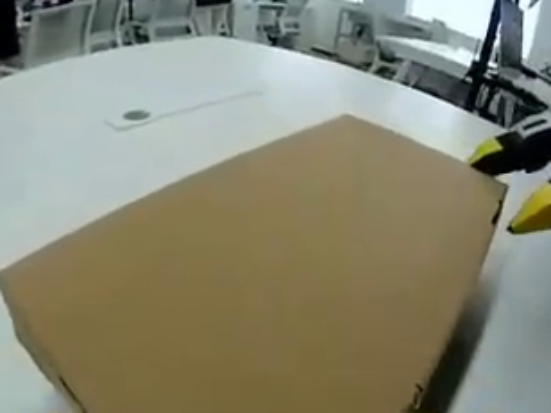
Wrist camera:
Q1. Is it more than 8 cm from the camera to the spot at (x=228, y=220)?
A1. Yes.

Q2. Is it more than 20 cm from the camera to the spot at (x=287, y=399)?
A2. No.

Q3. Is it more than 10 cm from the camera to the spot at (x=482, y=319)?
A3. Yes.

Q4. Is it more than 30 cm from the camera to the spot at (x=52, y=403)?
A4. No.

Q5. Is it more than 10 cm from the camera to the spot at (x=344, y=193)?
A5. Yes.

